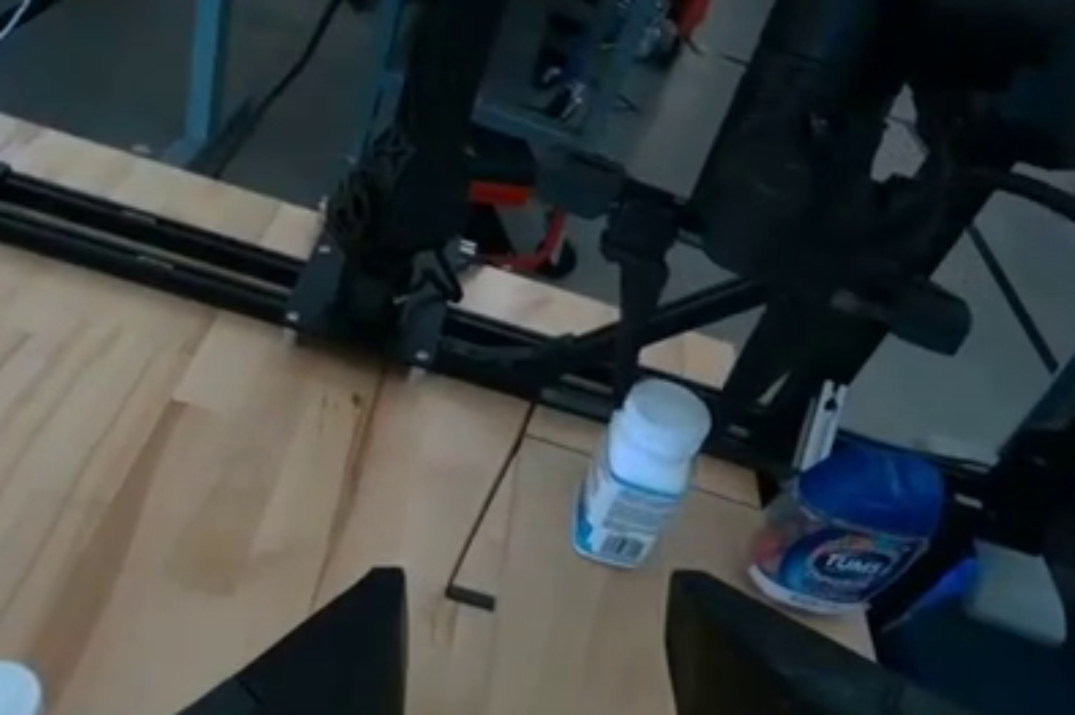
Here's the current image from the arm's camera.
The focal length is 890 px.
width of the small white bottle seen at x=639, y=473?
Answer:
4.4 centimetres
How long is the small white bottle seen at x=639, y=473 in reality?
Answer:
9.2 centimetres
